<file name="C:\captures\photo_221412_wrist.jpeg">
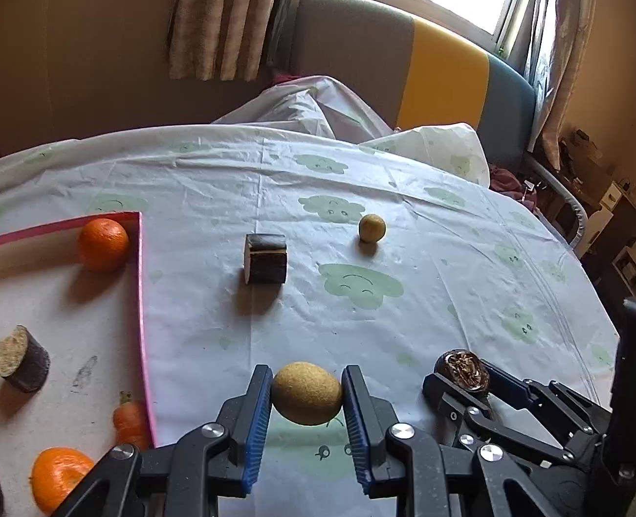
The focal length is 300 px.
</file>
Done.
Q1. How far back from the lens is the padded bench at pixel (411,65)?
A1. 86.0 centimeters

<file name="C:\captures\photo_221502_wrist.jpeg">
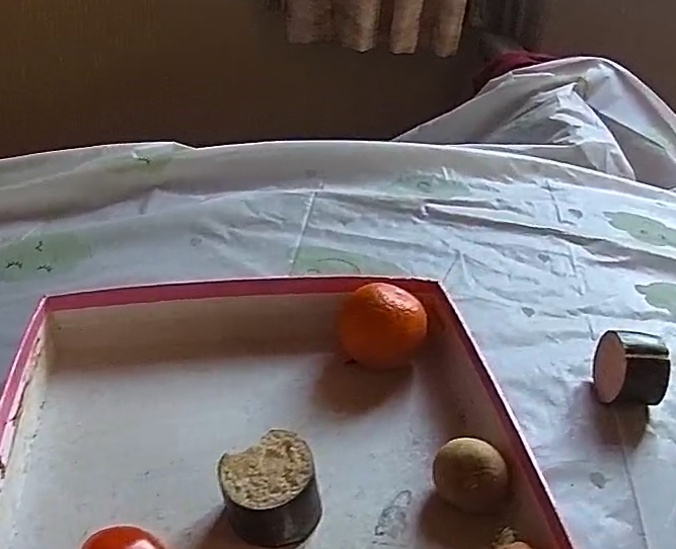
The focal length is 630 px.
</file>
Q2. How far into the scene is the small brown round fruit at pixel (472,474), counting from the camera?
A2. 20.2 centimeters

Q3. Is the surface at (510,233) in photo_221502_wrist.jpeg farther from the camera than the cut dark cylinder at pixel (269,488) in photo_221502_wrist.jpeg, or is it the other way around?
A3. the surface at (510,233) in photo_221502_wrist.jpeg

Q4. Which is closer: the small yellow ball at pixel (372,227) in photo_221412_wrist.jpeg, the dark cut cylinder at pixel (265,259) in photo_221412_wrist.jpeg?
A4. the dark cut cylinder

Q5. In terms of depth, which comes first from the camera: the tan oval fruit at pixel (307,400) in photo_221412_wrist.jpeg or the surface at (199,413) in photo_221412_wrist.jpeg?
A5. the tan oval fruit at pixel (307,400) in photo_221412_wrist.jpeg

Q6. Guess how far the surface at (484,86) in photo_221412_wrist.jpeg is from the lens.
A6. 94.1 centimeters

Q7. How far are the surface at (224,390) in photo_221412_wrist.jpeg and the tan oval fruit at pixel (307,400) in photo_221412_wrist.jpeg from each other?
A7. 6.9 centimeters

